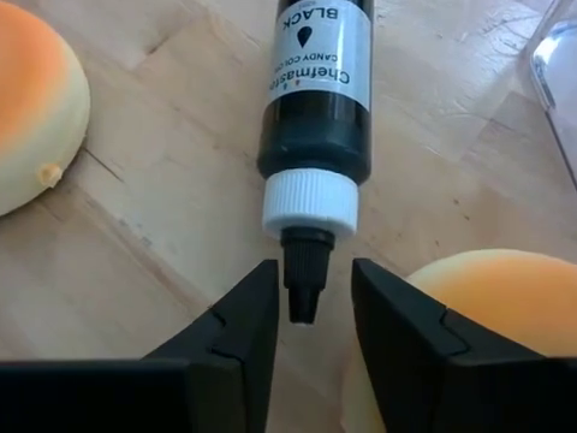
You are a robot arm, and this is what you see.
[request] When you look at this photo, can you tell me which of the two, the black bottle seen at <316, 102> or the surface at <469, 166>, is positioned farther away from the camera that took it? Use a full sentence.
[reply] Of the black bottle seen at <316, 102> and the surface at <469, 166>, the more remote from the camera is the surface at <469, 166>.
[request] When you look at this photo, can you tell me which of the two, the surface at <15, 146> or the surface at <422, 196>, is positioned farther away from the camera that took it? Use a full sentence.
[reply] Of the surface at <15, 146> and the surface at <422, 196>, the more remote from the camera is the surface at <422, 196>.
[request] When you look at this photo, can you tell me which of the two, the surface at <295, 156> or the surface at <75, 237>, is positioned farther away from the camera that took it? Use a full sentence.
[reply] Of the surface at <295, 156> and the surface at <75, 237>, the more remote from the camera is the surface at <75, 237>.
[request] When you look at this photo, can you tell me which of the two, the orange donut seen at <517, 319> or the surface at <528, 154>, is positioned farther away from the camera that took it? Use a full sentence.
[reply] Of the orange donut seen at <517, 319> and the surface at <528, 154>, the more remote from the camera is the surface at <528, 154>.
